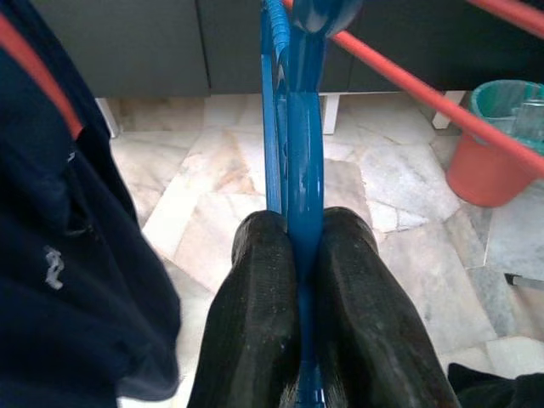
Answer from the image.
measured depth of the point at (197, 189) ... 1018 mm.
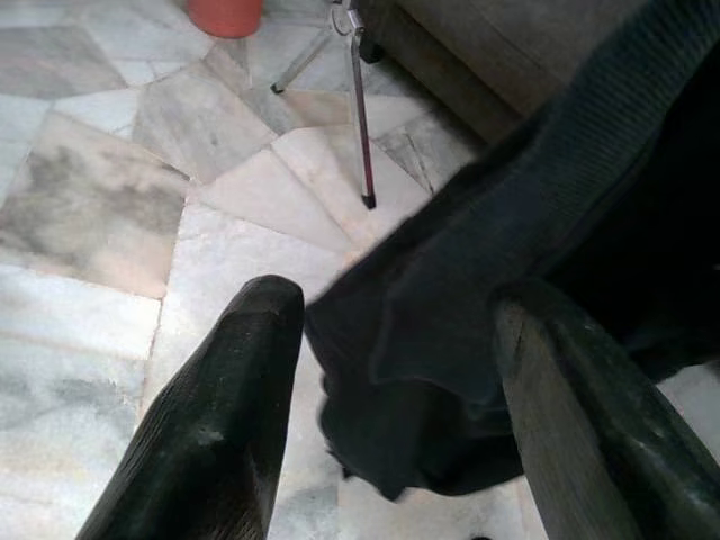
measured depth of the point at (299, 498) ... 716 mm.
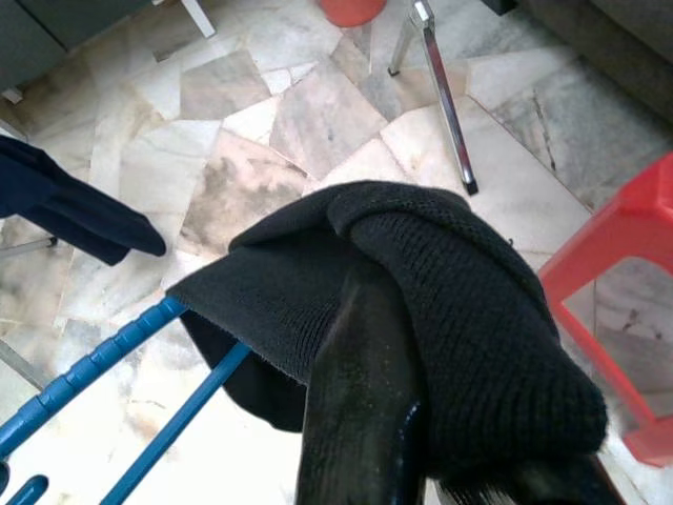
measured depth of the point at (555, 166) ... 920 mm.
